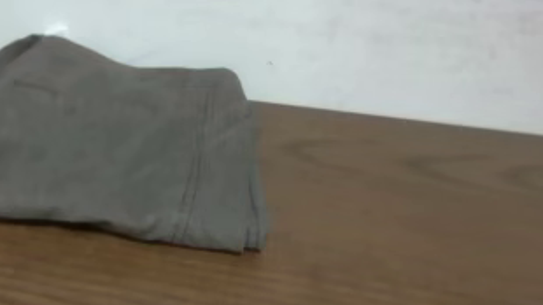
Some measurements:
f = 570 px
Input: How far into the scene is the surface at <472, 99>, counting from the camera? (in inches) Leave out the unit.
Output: 24.5
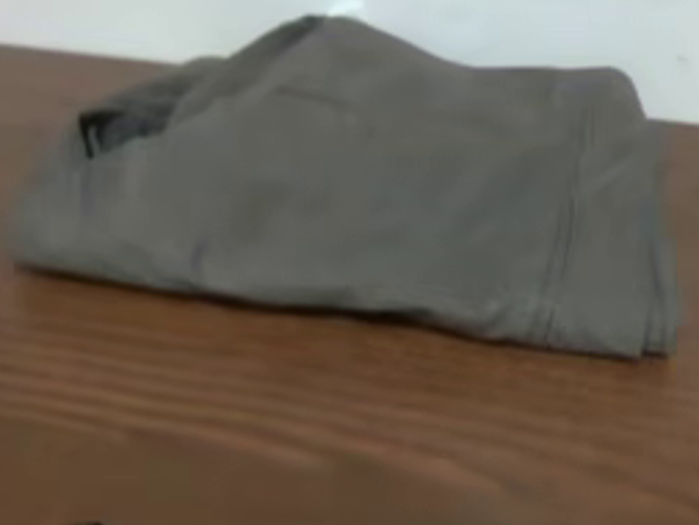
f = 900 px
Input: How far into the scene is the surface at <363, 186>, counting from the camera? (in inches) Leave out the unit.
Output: 17.3
